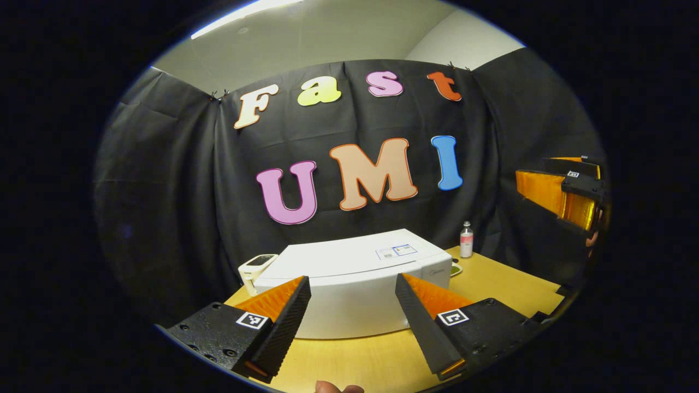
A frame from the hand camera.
Q1. From where this photo was taken, how far away is the point at (235, 131)?
A1. 72.6 cm.

Q2. How far from the camera would you say the point at (268, 216) is?
A2. 75.7 cm.

Q3. In this image, which is closer: the point at (205, 240) or the point at (237, 149)?
A3. The point at (205, 240).

Q4. What's the camera-distance offset of the point at (358, 96) beyond the point at (475, 301)?
A4. 41.6 cm.

Q5. Tell me the distance from the camera to the point at (240, 124).
A5. 74.1 cm.

Q6. Next, the distance between the point at (268, 216) and the point at (235, 131).
A6. 55.9 cm.

Q7. How distant is the point at (240, 124) from the point at (237, 149)?
A7. 18.0 cm.

